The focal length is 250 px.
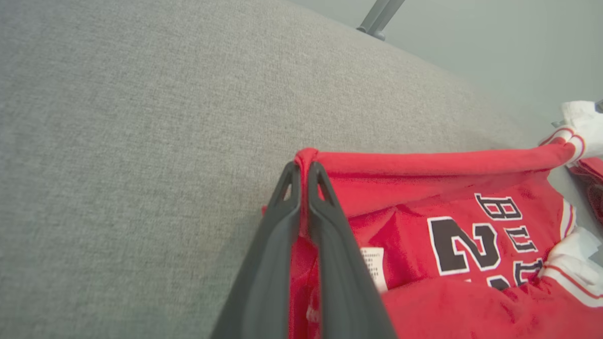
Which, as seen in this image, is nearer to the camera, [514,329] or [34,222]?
[34,222]

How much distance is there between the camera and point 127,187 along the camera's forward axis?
0.13 metres

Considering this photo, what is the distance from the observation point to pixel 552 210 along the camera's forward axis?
288 millimetres

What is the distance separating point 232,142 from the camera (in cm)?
17.0

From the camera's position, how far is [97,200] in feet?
0.41

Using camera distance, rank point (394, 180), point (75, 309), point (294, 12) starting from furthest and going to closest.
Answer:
point (294, 12), point (394, 180), point (75, 309)

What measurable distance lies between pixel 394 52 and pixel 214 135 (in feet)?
0.94

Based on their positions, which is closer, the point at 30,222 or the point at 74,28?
the point at 30,222

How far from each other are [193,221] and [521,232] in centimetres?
31.4

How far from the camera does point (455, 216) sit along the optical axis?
0.22 m

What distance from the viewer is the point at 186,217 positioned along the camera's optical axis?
140 mm

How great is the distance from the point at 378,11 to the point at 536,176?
20.53 inches

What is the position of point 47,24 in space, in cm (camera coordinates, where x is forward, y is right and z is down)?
(15.5, -18.1, -10.3)

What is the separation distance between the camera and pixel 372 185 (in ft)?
0.57

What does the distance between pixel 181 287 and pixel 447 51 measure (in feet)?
2.87

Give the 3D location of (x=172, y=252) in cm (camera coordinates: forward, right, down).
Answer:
(13.1, -6.9, 4.4)

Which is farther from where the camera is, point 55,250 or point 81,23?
point 81,23

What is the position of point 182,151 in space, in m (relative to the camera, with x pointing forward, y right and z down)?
(0.154, -0.076, -0.012)

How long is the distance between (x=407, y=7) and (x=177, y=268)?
742 mm

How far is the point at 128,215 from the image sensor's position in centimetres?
12.9

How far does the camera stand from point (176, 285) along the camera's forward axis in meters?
0.13

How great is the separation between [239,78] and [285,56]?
0.201ft

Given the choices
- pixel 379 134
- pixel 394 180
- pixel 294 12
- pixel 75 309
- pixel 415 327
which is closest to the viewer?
pixel 75 309
